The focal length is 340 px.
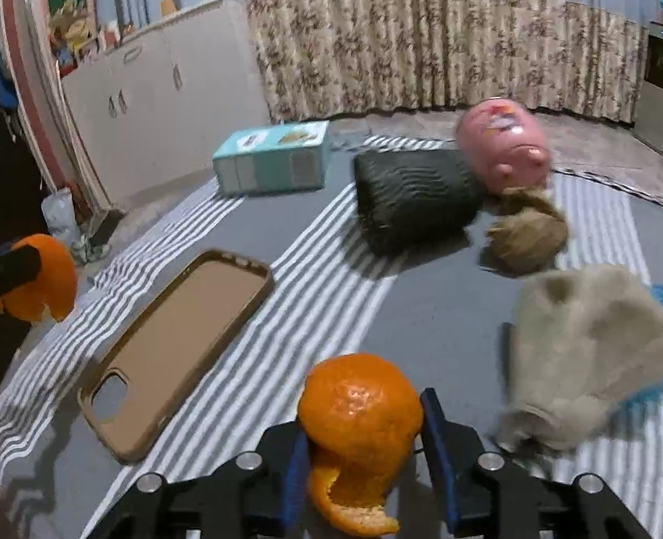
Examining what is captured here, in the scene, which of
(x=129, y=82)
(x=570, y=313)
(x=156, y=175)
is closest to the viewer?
(x=570, y=313)

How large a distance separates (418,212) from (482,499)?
15.9 centimetres

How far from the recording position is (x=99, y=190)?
162.4cm

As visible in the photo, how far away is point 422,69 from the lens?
6.060ft

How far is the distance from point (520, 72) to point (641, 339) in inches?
97.87

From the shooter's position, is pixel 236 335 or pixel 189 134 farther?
pixel 189 134

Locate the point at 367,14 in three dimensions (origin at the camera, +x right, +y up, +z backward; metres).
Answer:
(0.162, 1.543, -1.624)

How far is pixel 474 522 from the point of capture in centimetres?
5.3

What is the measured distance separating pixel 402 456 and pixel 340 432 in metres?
0.023

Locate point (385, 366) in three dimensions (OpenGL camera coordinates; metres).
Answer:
(0.017, -0.031, -0.104)

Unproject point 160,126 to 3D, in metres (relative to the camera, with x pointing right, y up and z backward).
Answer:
(-0.867, 0.730, -1.457)

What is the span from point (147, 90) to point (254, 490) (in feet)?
5.893

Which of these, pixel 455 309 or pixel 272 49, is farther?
pixel 272 49

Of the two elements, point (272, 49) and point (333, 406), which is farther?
point (272, 49)

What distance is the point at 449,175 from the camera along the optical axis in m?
0.193

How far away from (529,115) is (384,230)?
17.3cm

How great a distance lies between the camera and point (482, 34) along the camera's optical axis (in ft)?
5.428

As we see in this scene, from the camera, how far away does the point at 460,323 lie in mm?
170

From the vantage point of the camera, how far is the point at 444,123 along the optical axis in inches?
72.24

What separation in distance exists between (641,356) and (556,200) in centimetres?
19.5

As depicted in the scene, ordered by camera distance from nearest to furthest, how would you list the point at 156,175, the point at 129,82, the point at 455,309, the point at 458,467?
the point at 458,467 < the point at 455,309 < the point at 129,82 < the point at 156,175

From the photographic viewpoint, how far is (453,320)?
0.173 meters

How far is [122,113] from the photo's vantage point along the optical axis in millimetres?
1370
